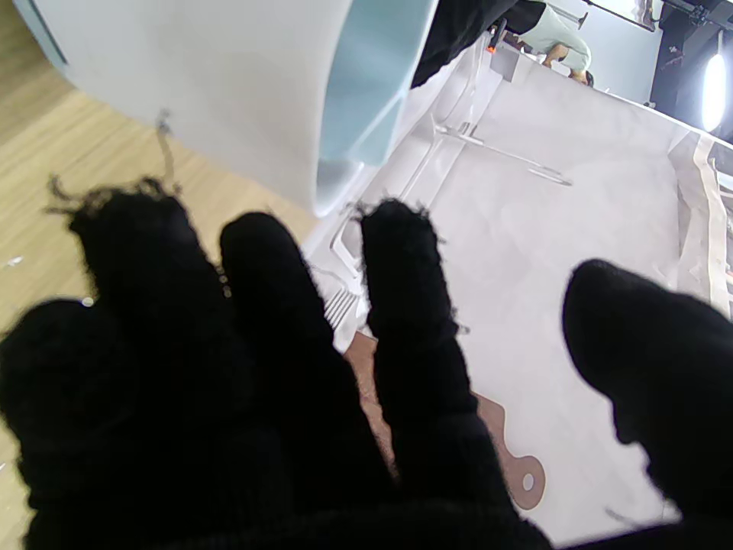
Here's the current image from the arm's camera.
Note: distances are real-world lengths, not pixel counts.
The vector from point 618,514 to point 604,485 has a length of 3.6 cm.
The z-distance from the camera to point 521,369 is 63.4 cm.
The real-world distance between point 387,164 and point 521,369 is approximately 46.0 cm.
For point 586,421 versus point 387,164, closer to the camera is point 586,421.
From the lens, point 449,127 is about 94.1 cm away.
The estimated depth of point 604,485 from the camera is 55.5 cm.
